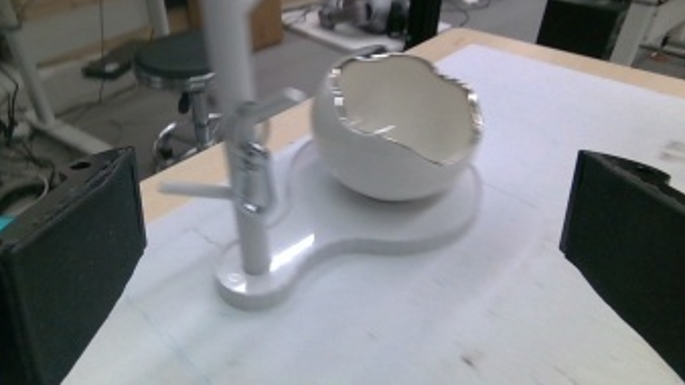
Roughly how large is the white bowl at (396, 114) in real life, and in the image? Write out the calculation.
Physical size ≈ 13.3 cm
Edge pixels: (313, 127), (481, 127)
Apparent size = 481 - 313 = 168 px
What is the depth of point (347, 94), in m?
0.36
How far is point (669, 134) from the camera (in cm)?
46.4
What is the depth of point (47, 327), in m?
0.06
